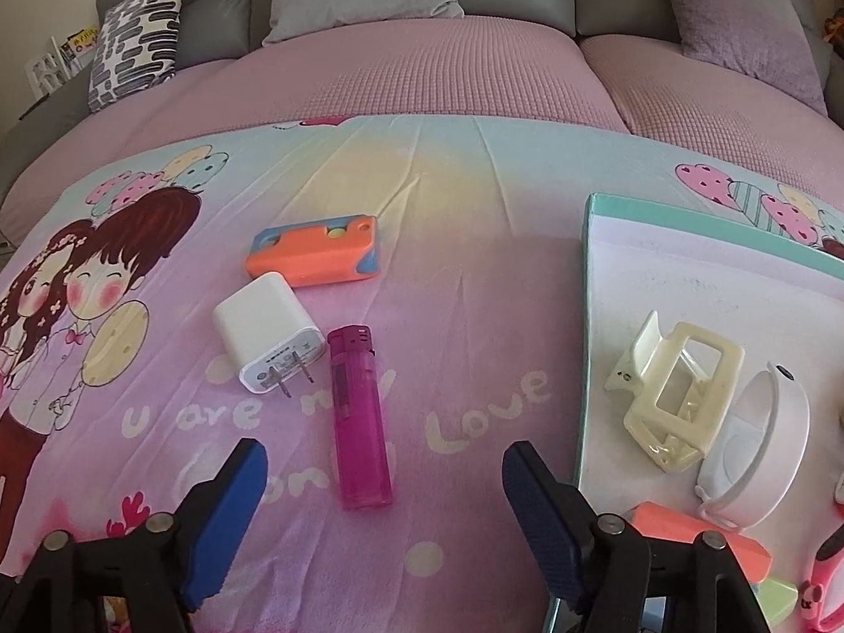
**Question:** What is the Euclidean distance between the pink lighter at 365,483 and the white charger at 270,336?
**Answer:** 7.4 cm

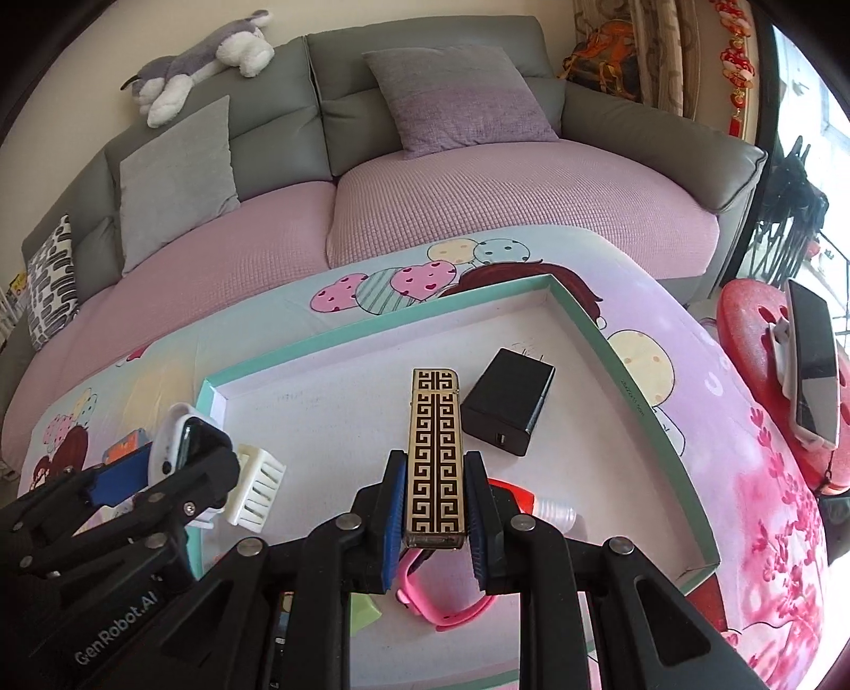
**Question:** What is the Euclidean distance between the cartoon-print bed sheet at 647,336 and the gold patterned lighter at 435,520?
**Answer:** 22.2 cm

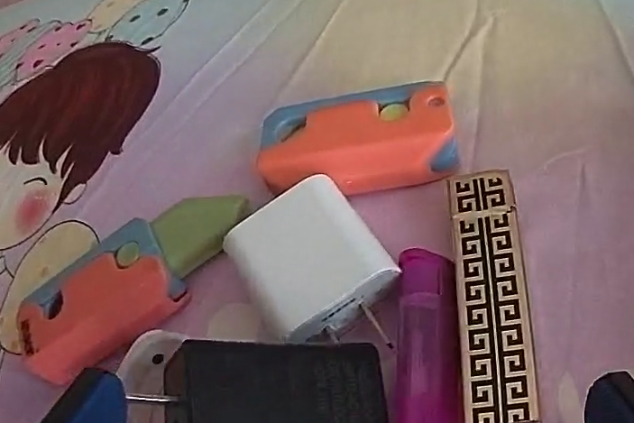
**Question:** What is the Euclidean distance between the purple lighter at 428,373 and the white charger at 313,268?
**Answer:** 4.5 cm

